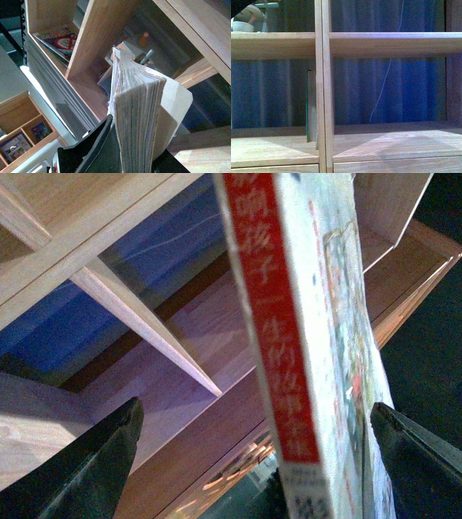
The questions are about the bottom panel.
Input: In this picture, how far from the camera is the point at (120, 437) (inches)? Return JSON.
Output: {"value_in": 3.3}
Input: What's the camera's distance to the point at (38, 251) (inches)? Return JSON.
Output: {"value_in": 8.3}
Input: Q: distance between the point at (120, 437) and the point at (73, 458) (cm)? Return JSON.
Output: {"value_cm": 1.5}
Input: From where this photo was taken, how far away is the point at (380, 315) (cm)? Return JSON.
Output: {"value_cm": 89.8}
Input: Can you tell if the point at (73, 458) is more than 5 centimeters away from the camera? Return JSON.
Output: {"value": true}
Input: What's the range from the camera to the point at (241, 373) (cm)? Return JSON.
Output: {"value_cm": 76.5}
